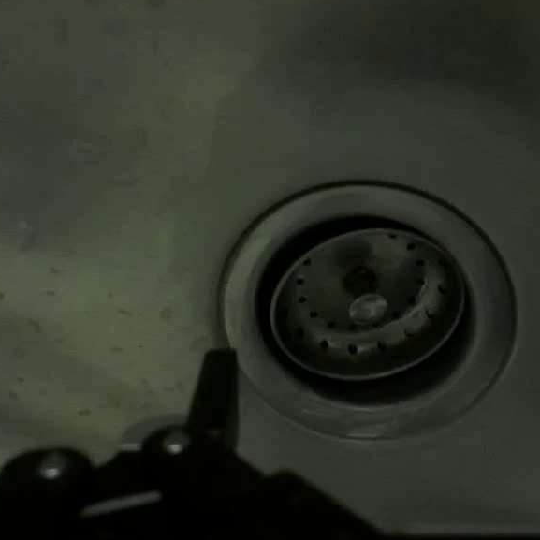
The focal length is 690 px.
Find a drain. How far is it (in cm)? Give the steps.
Pixel: (242, 304)
Edges: (219, 311), (518, 311)
Size in the image = 518 - 219 = 299 px
Physical size ≈ 11.7 cm
Distance from the camera = focal length × physical size / size in the image = 690 × 11.7 / 299 = 27.0 cm
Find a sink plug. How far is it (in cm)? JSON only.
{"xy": [366, 298], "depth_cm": 28.1}
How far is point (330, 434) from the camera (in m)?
0.303
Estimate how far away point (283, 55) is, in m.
0.228
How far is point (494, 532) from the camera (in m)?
0.316
